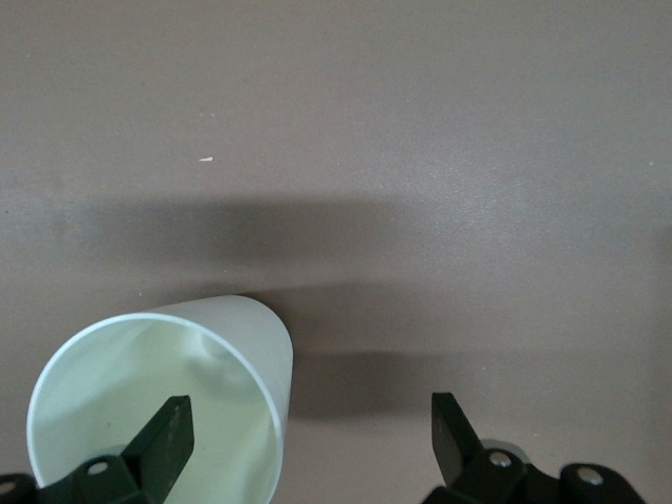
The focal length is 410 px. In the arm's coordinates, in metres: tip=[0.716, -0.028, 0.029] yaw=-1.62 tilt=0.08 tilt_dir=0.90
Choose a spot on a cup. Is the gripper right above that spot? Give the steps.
Cup: pixel (85, 389)
Where the gripper would land: (311, 401)
Gap right in the image: about -0.072 m
Gap up in the image: about 0.017 m
Image right, in the arm's axes = (cos(yaw), sin(yaw)) = (cos(-1.62), sin(-1.62)) = (-0.049, -0.999)
Image up, in the arm's axes = (-sin(yaw), cos(yaw)) = (0.999, -0.049)
Move = gap right * image right + gap up * image up = -0.072 * (-0.049, -0.999) + 0.017 * (0.999, -0.049) = (0.021, 0.071) m
Target = tip + move = (0.716, -0.028) + (0.021, 0.071) = (0.737, 0.043) m
Length of the move = sqrt(0.021^2 + 0.071^2) = 0.074 m
Lined up (within 0.02 m)? 0.074 >= 0.02, so no
